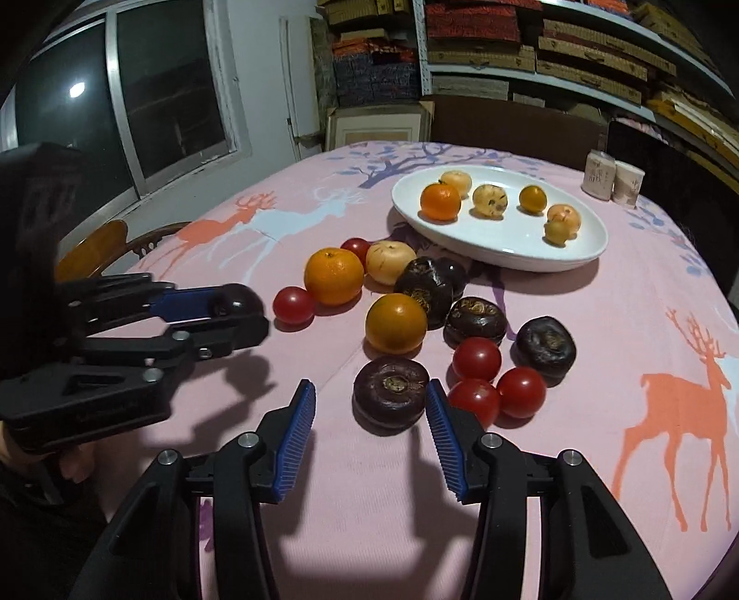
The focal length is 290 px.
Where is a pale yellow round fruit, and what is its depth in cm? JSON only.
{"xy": [388, 257], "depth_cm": 21.7}
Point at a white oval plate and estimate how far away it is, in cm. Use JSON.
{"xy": [511, 242], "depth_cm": 26.2}
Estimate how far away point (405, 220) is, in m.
0.32
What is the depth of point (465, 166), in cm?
36.8
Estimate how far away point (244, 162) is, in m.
1.22
